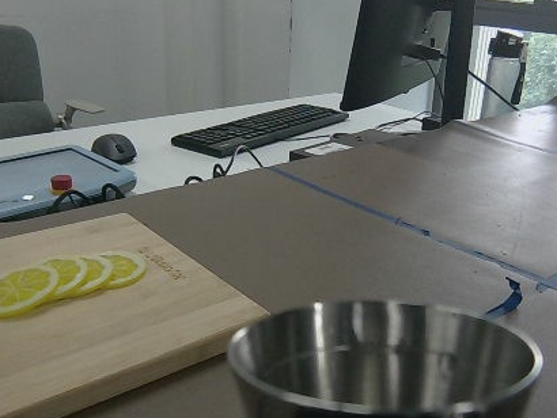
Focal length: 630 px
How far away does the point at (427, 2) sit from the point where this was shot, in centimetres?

111.7

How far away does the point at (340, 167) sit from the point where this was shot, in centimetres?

83.4

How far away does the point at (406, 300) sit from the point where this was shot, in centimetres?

50.6

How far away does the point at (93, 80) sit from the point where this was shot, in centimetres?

267.4

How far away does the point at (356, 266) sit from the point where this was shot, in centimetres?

56.2

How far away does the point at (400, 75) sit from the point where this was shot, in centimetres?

112.0

